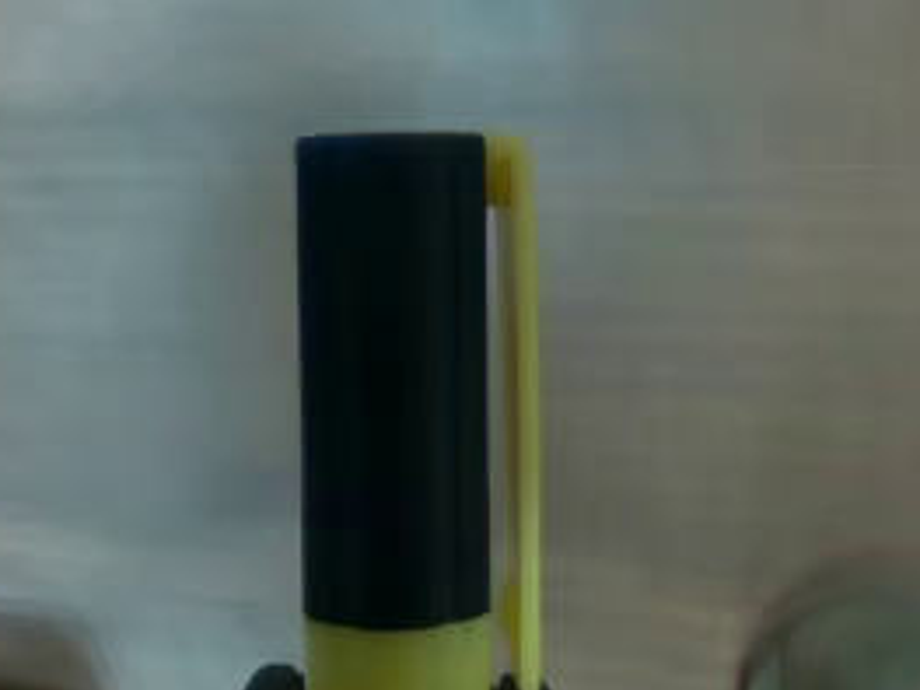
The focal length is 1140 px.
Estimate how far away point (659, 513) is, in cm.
27.7
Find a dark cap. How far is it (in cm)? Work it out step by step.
Pixel: (393, 190)
Edge pixels: (393, 134), (393, 628)
Span in the image = 628 − 134 = 494 px
Physical span ≈ 3.4 cm
Distance from the camera = focal length × physical span ÷ span in the image = 1140 × 3.4 ÷ 494 = 7.8 cm
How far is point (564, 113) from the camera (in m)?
0.26
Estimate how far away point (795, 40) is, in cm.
25.7
